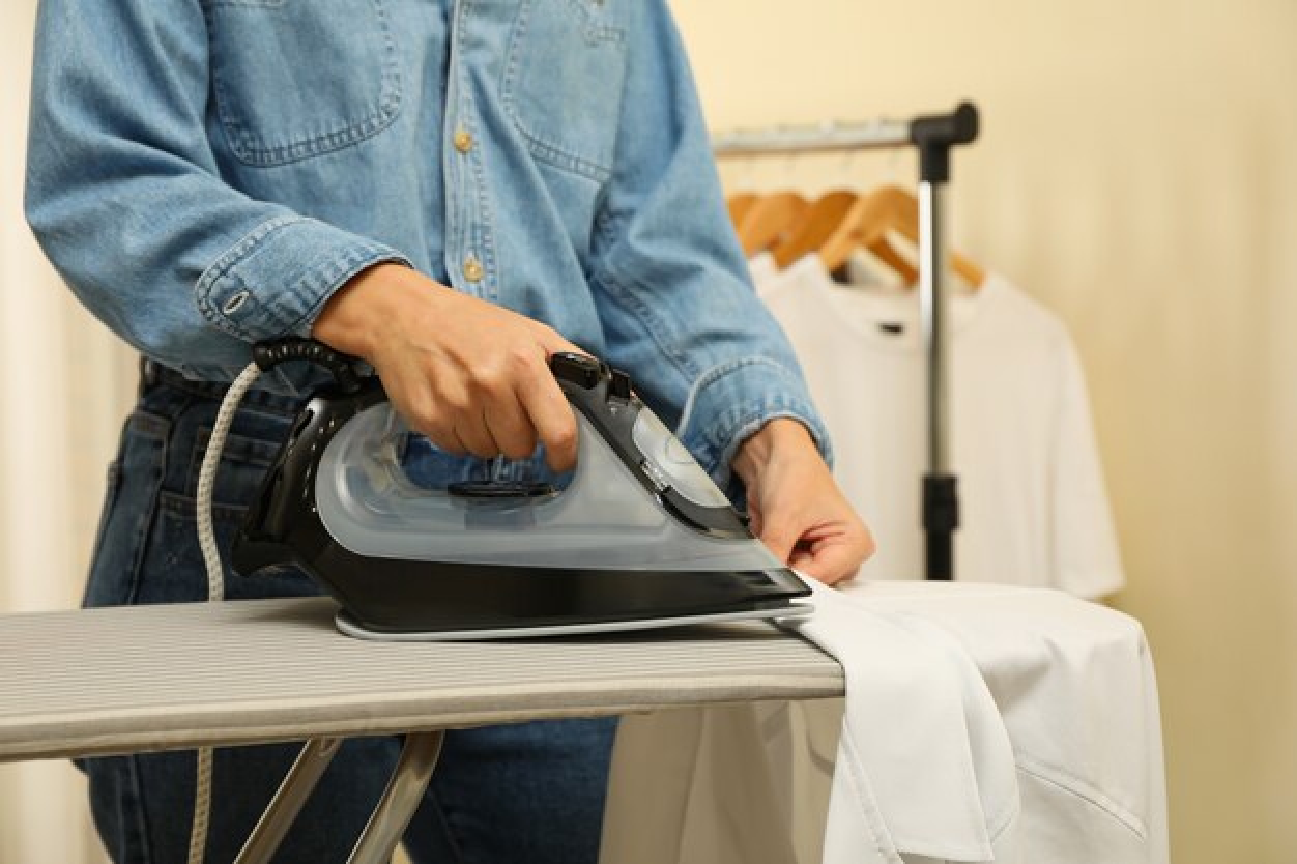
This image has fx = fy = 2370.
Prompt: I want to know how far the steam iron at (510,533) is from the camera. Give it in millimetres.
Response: ~1243 millimetres

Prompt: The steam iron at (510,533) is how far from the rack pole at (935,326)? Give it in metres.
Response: ~0.892 metres

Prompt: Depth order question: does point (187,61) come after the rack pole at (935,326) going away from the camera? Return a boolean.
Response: False

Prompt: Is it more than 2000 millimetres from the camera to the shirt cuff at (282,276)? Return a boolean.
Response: False

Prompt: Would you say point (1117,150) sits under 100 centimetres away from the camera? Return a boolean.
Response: False

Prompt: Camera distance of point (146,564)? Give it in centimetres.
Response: ~139.6 centimetres

